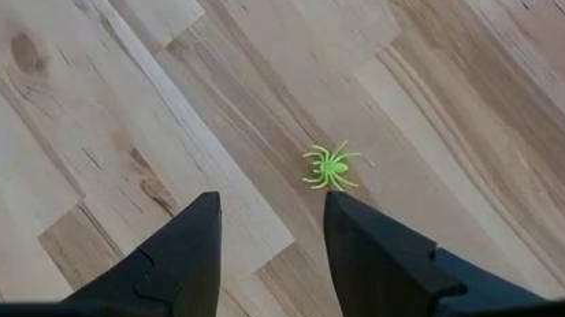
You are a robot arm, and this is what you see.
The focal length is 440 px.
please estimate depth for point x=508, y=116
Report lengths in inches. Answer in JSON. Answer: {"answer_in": 10.6}
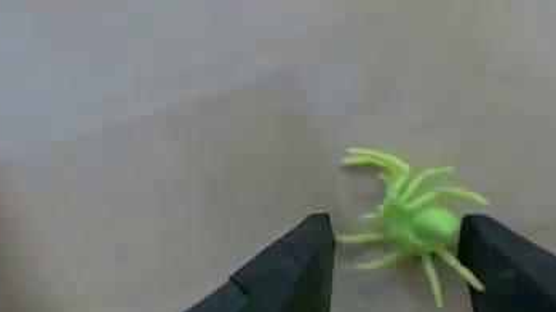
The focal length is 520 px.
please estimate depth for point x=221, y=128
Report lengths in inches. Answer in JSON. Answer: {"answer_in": 3.9}
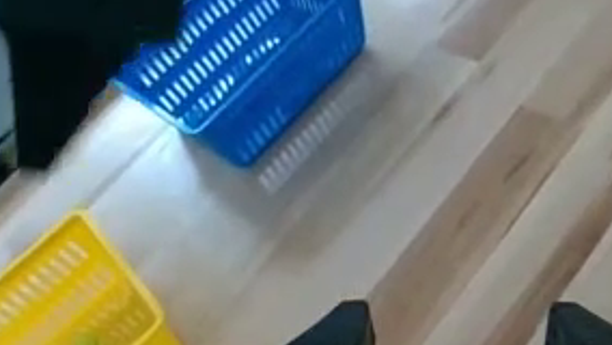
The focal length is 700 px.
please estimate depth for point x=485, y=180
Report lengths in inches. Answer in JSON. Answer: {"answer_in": 15.1}
